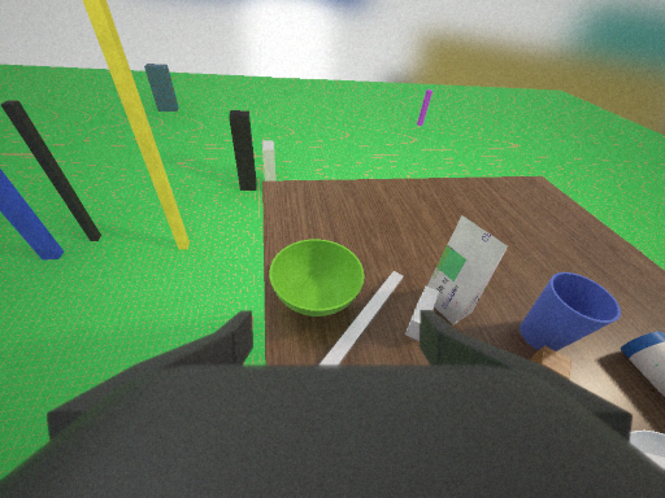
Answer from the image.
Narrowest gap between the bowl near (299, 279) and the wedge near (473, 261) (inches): 4.2
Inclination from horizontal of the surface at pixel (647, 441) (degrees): 42
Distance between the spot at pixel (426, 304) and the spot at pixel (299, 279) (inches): 7.8
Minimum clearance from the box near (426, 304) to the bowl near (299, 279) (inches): 3.2
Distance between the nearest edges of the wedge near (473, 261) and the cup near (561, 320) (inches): 2.8
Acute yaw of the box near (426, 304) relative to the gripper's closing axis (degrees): 62
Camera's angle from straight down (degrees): 46
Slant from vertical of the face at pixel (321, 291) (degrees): 90
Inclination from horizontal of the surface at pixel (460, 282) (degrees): 90
